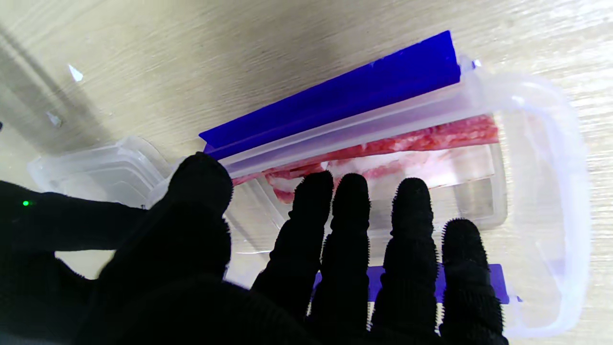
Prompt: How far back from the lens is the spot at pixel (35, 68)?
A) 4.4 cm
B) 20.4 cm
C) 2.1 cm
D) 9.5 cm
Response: B

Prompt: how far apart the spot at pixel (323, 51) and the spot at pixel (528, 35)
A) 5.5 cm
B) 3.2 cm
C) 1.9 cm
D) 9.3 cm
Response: D

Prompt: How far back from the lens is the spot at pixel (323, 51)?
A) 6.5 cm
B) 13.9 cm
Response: B

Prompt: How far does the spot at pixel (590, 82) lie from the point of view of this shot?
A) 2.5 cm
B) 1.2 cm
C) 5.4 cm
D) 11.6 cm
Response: D

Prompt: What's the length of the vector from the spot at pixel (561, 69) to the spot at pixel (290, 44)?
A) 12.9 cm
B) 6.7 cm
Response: A

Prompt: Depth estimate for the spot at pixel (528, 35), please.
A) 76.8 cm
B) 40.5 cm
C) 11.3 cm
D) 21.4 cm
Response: C

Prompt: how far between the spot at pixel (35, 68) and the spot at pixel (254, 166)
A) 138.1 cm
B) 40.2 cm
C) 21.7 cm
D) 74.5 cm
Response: C

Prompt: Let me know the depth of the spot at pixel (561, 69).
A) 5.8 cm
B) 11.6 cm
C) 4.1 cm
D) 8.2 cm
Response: B

